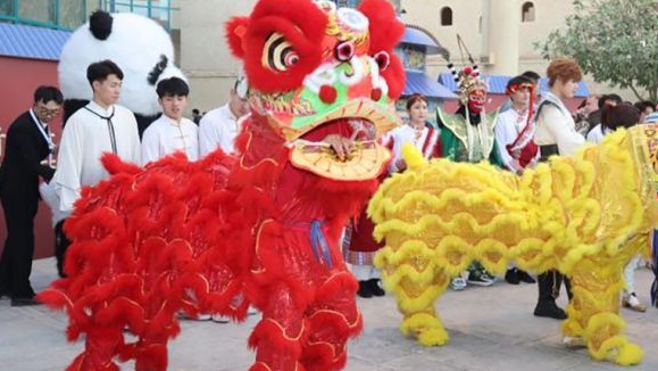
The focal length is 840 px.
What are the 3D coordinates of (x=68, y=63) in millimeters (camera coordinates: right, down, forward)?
(-2088, -983, 6955)

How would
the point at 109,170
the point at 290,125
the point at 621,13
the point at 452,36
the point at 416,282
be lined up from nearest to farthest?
the point at 290,125
the point at 109,170
the point at 416,282
the point at 621,13
the point at 452,36

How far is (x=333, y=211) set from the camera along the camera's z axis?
3.67 metres

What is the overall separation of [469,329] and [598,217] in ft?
5.09

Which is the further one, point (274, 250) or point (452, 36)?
point (452, 36)

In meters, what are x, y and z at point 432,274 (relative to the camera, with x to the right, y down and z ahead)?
(0.67, 0.58, 5.35)

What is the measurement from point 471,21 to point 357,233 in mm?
21845

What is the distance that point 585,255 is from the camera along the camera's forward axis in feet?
15.6

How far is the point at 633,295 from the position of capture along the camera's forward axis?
6.60 m

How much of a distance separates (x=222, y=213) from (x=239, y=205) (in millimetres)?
106

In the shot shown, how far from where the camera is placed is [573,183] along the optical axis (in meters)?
4.91

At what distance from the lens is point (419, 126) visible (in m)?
7.59

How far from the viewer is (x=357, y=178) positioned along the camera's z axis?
138 inches

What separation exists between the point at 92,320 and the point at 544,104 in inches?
147

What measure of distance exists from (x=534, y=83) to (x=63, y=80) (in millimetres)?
3837

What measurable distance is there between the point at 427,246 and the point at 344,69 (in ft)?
6.60

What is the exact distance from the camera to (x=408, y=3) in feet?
96.9

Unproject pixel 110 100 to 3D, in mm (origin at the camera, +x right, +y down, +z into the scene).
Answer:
(-1392, -542, 5507)

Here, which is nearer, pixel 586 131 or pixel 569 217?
pixel 569 217

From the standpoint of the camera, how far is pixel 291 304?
3565 mm

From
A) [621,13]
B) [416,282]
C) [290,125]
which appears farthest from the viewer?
[621,13]

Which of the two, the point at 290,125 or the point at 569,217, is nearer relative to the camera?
the point at 290,125

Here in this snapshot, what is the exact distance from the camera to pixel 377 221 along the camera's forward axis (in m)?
5.48
